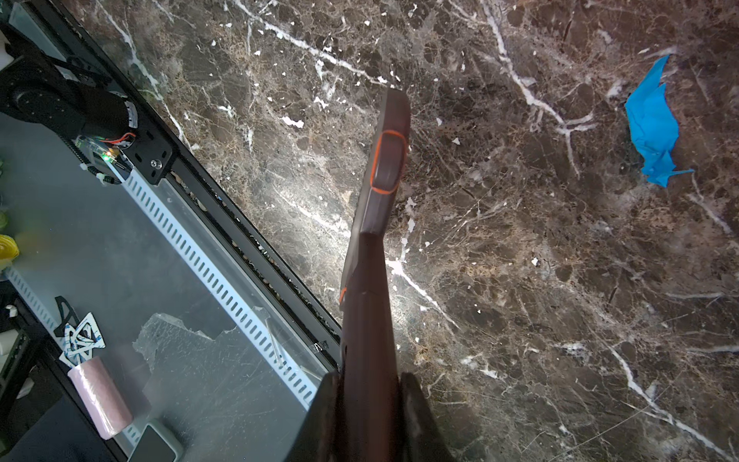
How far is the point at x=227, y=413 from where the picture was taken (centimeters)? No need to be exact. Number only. 42
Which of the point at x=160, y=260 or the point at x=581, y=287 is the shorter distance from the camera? point at x=581, y=287
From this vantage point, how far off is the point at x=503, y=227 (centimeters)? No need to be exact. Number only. 29
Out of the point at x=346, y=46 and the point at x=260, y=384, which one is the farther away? point at x=260, y=384
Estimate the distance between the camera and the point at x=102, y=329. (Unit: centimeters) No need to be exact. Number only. 48
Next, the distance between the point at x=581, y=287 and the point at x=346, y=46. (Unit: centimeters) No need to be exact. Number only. 36
